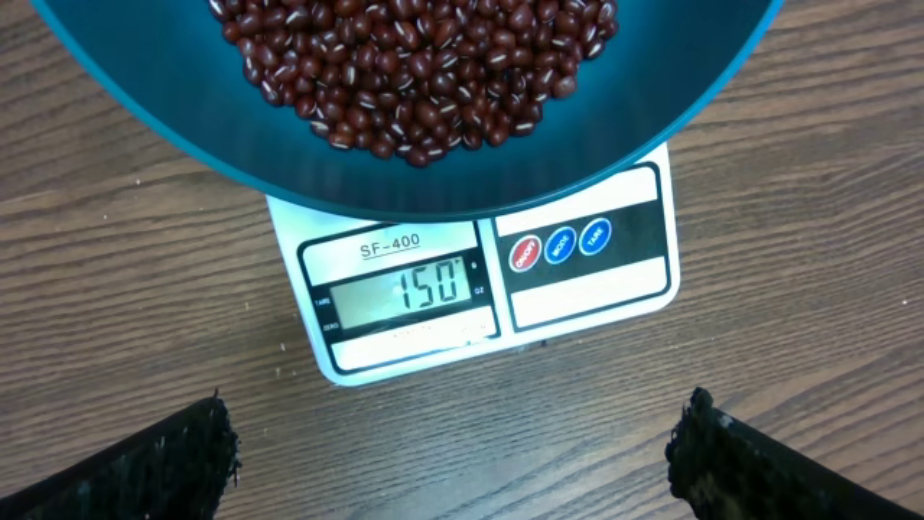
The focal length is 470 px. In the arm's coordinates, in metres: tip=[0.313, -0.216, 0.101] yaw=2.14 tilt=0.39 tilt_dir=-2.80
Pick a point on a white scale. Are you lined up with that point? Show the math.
White scale: pixel (425, 295)
Spot straight below the gripper: (440, 327)
Gap right in the picture ≈ -0.006 m
Gap up in the picture ≈ 0.012 m
Picture right, in the arm's axes = (cos(yaw), sin(yaw)) = (cos(2.14), sin(2.14)) = (-0.539, 0.842)
Picture up, in the arm's axes = (-sin(yaw), cos(yaw)) = (-0.842, -0.539)
Move = gap right · picture right + gap up · picture up = -0.006 · (-0.539, 0.842) + 0.012 · (-0.842, -0.539) = (-0.007, -0.012) m
Goal = tip + move = (0.313, -0.216) + (-0.007, -0.012) = (0.306, -0.228) m
Length of the move = √((-0.007)² + (-0.012)²) = 0.014 m
Lined up (within 0.02 m)? 0.014 < 0.02, so yes
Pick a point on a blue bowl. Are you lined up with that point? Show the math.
Blue bowl: pixel (146, 44)
Spot straight below the gripper: (440, 327)
Gap right in the picture ≈ -0.071 m
Gap up in the picture ≈ 0.081 m
Picture right, in the arm's axes = (cos(yaw), sin(yaw)) = (cos(2.14), sin(2.14)) = (-0.539, 0.842)
Picture up, in the arm's axes = (-sin(yaw), cos(yaw)) = (-0.842, -0.539)
Move = gap right · picture right + gap up · picture up = -0.071 · (-0.539, 0.842) + 0.081 · (-0.842, -0.539) = (-0.030, -0.103) m
Goal = tip + move = (0.313, -0.216) + (-0.030, -0.103) = (0.283, -0.319) m
Length of the move = √((-0.030)² + (-0.103)²) = 0.107 m
Lined up (within 0.02 m)? 0.107 ≥ 0.02, so no
